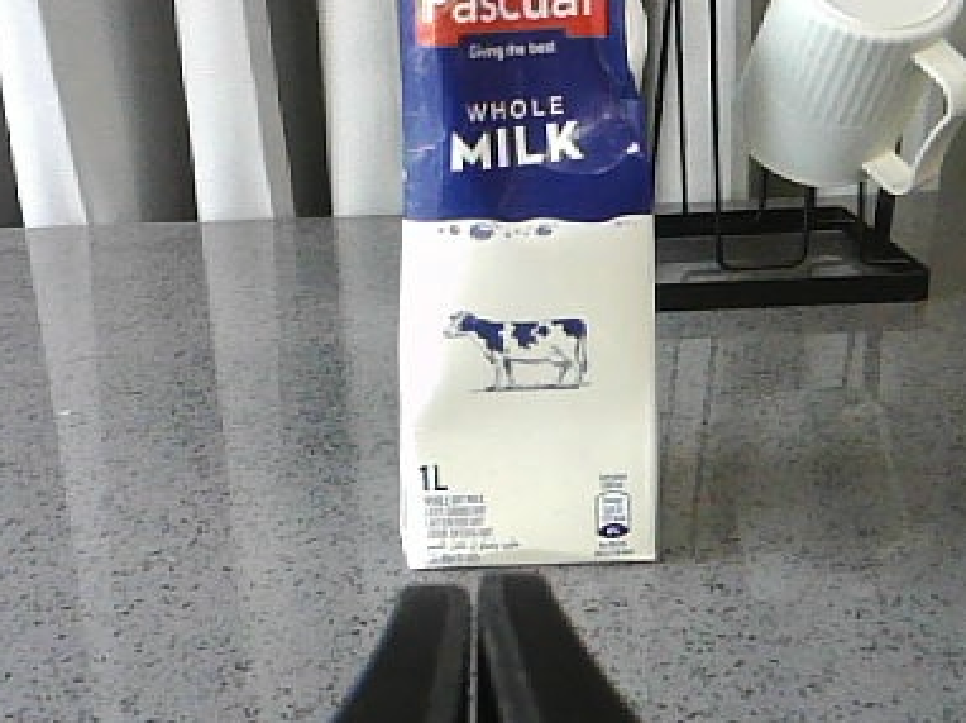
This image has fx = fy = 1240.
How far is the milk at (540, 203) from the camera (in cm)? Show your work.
True size ~ 6.4 cm
Opposite edges: (404, 205), (652, 202)
Apparent size = sqrt((652 - 404)**2 + (205 - 202)**2) = 248 px
Distance = focal length * true size / apparent size = 1240 * 6.4 / 248 = 32.0 cm
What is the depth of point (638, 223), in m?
0.324
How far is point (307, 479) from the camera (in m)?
0.423
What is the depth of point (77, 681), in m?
0.321
